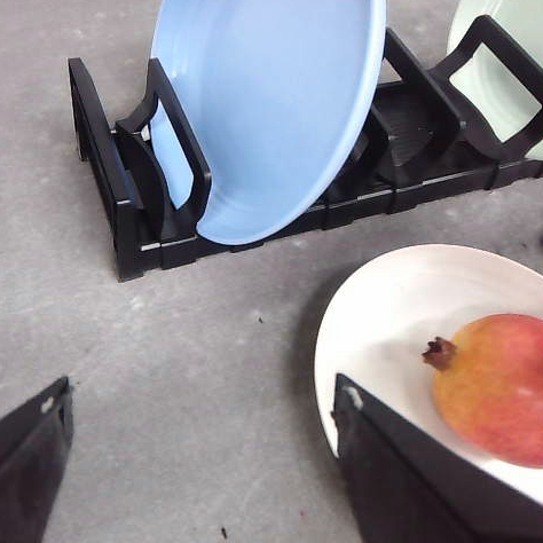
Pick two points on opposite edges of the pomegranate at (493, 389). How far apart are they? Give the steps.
True span ≈ 7.0 cm
Edges: (493, 315), (493, 455)
Span in the image = 455 − 315 = 140 px
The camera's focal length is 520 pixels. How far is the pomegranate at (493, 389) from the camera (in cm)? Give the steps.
Depth = focal length × true span / span in the image = 520 × 7.0 / 140 = 26.0 cm
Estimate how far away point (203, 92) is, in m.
0.37
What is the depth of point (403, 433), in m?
0.10
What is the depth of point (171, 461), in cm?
28.4
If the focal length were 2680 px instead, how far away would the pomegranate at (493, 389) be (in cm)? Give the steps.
Depth = focal length × true span / span in the image = 2680 × 7.0 / 140 = 134.0 cm
